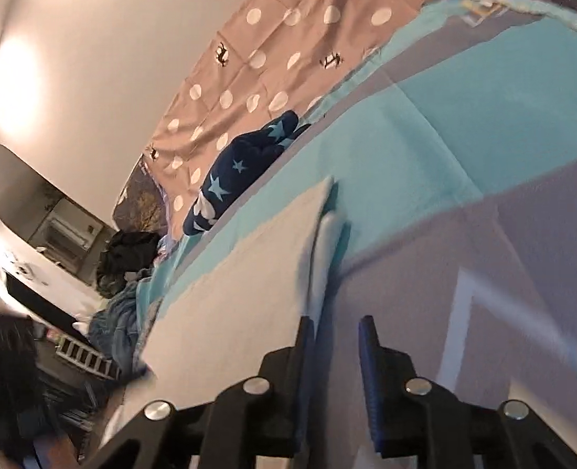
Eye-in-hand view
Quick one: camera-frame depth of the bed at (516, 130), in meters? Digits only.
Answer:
0.18
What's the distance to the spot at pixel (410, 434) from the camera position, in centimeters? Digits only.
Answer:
6
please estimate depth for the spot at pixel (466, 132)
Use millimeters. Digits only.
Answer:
215
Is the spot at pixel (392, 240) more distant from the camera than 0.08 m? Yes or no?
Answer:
yes
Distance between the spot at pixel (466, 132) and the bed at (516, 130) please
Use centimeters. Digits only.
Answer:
4
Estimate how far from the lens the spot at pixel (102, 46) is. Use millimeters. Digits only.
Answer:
1226
